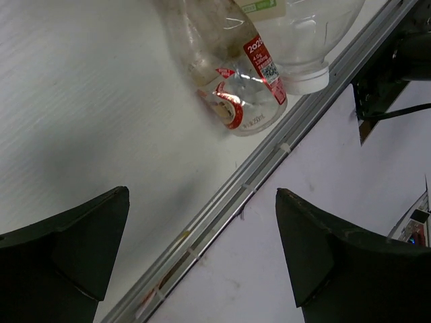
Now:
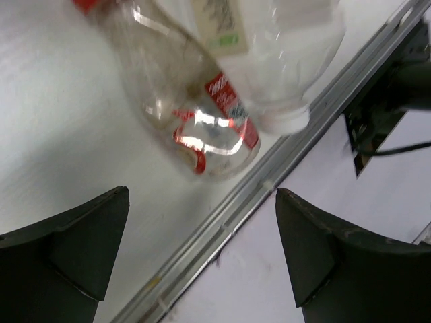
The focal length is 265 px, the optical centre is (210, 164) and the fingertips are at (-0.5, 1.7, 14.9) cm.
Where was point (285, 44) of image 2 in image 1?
[318, 7]
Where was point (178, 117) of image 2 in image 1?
[219, 74]
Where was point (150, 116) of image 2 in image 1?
[195, 74]
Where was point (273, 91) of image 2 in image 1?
[300, 53]
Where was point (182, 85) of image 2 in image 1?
[224, 45]
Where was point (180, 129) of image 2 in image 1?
[221, 85]
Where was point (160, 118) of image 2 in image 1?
[205, 75]
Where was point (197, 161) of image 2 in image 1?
[235, 115]
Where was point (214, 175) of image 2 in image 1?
[247, 129]
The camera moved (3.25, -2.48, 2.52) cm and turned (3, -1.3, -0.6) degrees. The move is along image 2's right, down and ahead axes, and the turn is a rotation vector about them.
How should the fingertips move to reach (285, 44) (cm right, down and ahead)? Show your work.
Match in image 1: (318, 7)
Lens distortion: small
Corrected for the turn = (318, 7) rotated by (-3, 1.3, 0.6) degrees = (323, 25)
Disparity in x = 323 − 285 = 38 px
Pixels from centre = 323 − 210 = 113 px
Depth = (focal length × move right − pixels from centre × move ahead) ÷ disparity = (265 × 3.25 − 113 × 2.52) ÷ 38 = (861.25 − 284.76) ÷ 38 = 576.49 ÷ 38 = 15.2 cm
Right of the camera = (x − centre x) × depth ÷ focal length = (285 − 210) × 15.2 ÷ 265 = 4.3 cm
Down from the camera = (y − centre y) × depth ÷ focal length = (44 − 164) × 15.2 ÷ 265 = -6.9 cm
From the fingertips = (right, down, depth) − fingertips = (4.3, -6.9, 15.2) − (-0.5, 1.7, 14.9) = (4.8, -8.6, 0.3) cm
If I closed now, would that point be between the fingertips? no
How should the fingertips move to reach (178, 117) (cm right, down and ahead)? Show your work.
Match in image 1: (219, 74)
Lens distortion: small
Corrected for the turn = (219, 74) rotated by (-3, 1.3, 0.6) degrees = (226, 89)
Disparity in x = 226 − 178 = 48 px
Pixels from centre = 226 − 210 = 16 px
Depth = (focal length × move right − pixels from centre × move ahead) ÷ disparity = (265 × 3.25 − 16 × 2.52) ÷ 48 = (861.25 − 40.32) ÷ 48 = 820.93 ÷ 48 = 17.1 cm
Right of the camera = (x − centre x) × depth ÷ focal length = (178 − 210) × 17.1 ÷ 265 = -2.1 cm
Down from the camera = (y − centre y) × depth ÷ focal length = (117 − 164) × 17.1 ÷ 265 = -3.0 cm
From the fingertips = (right, down, depth) − fingertips = (-2.1, -3.0, 17.1) − (-0.5, 1.7, 14.9) = (-1.6, -4.7, 2.2) cm
If I closed now, would that point be between the fingertips? no
